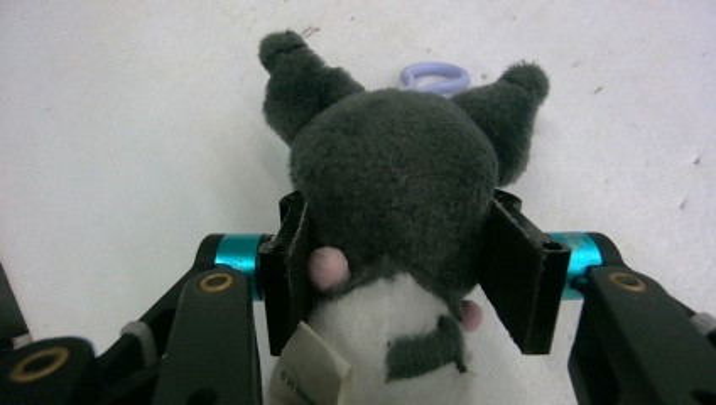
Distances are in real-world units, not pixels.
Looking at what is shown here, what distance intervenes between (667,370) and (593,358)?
1.9 cm

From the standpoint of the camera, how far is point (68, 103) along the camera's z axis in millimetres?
172

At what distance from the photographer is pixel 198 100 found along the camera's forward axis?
16.4 cm

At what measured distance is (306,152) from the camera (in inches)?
3.52

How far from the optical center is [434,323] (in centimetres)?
7.5

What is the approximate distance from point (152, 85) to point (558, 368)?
0.197 meters

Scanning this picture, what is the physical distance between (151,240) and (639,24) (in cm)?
21.9

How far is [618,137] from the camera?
13.7 centimetres

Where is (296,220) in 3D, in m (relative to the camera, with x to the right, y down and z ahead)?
(-0.014, 0.004, 0.083)

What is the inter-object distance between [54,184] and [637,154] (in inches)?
9.16

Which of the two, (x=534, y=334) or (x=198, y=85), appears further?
(x=198, y=85)

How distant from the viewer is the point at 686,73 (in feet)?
0.472

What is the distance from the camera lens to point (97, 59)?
0.180 metres

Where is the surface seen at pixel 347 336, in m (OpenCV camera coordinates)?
(-0.002, 0.027, 0.073)

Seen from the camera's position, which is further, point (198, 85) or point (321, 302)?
point (198, 85)

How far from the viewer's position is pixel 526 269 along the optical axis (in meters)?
0.076

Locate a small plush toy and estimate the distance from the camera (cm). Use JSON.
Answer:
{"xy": [392, 188], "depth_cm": 8.0}

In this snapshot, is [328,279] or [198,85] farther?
[198,85]
